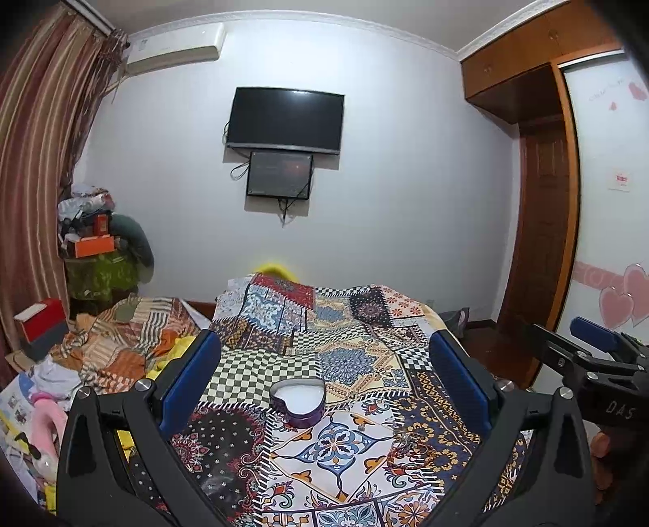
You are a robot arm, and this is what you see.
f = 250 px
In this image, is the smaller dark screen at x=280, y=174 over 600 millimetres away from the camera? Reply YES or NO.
YES
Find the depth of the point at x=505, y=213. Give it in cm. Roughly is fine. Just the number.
180
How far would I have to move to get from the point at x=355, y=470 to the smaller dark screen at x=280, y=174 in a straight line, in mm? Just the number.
1479
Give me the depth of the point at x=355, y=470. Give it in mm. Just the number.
215
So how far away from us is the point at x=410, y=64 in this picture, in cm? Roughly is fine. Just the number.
142
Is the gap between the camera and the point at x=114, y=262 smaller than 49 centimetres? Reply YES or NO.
NO
